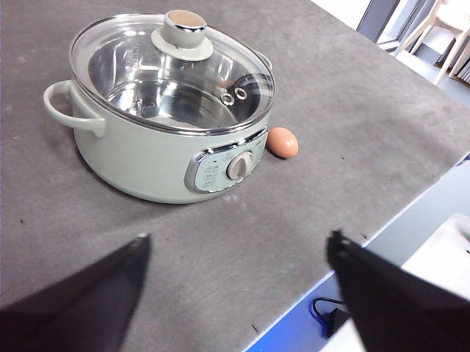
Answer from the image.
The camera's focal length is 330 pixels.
how far should the hand go to the side and up or down to be in front of the pot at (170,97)
Give it in mm. Roughly is fine.
Answer:
left 103 mm / up 9 mm
Moving forward 170 mm along where it's aimed, does the hand stay short of the pot? Write 1 for yes and 0 for no.
Answer:
1
At what distance from the camera does the egg appear (mm)? Roughly is fine.
Answer:
roughly 536 mm
need to line the fingers up with the lid, which way, left or right?
Answer:
left
Quick one: in the hand's frame, is the lid up or down from the tool line, and how far (mm)? Roughly is fine.
Answer:
up 41 mm
